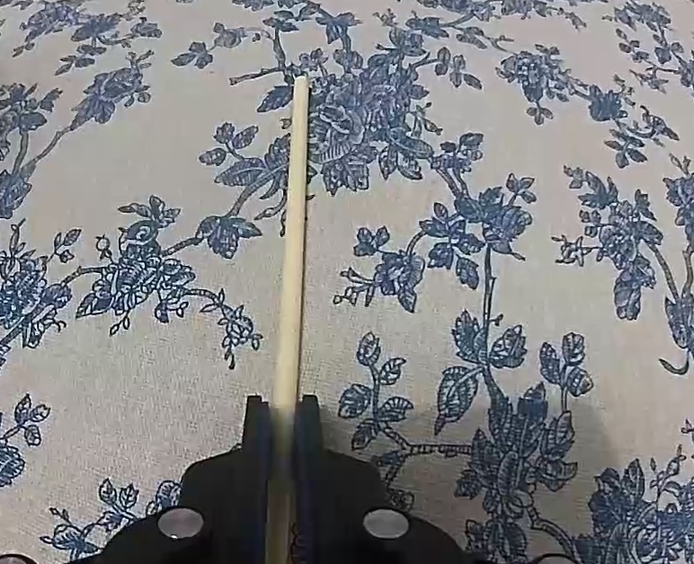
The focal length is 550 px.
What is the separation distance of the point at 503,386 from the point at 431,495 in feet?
0.115

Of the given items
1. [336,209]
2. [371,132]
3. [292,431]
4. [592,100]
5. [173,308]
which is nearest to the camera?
[292,431]

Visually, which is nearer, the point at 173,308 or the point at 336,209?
the point at 173,308

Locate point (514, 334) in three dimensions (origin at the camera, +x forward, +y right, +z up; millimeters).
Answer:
(148, 47, -14)

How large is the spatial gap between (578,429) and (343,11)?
0.200 metres

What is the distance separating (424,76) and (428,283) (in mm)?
98

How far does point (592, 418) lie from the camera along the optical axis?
0.447 feet

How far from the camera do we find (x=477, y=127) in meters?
0.194

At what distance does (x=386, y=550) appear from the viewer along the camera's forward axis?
0.076 metres

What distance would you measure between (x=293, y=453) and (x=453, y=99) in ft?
0.476

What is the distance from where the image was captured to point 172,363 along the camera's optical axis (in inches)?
5.34

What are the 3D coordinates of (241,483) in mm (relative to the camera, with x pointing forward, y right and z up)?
(89, -17, -34)

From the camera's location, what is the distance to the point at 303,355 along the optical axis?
0.460 ft

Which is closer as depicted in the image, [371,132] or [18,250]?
[18,250]

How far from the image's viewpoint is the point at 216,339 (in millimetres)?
140

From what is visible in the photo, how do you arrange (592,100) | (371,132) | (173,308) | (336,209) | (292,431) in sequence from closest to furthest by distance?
(292,431), (173,308), (336,209), (371,132), (592,100)

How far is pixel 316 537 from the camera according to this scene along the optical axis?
79 mm

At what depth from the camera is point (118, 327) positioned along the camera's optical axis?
5.49 inches

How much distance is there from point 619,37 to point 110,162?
257 millimetres

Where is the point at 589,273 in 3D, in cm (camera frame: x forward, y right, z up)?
(16.2, 7.6, 0.3)

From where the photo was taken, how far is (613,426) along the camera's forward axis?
0.444 ft

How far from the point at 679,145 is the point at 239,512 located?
0.733 ft
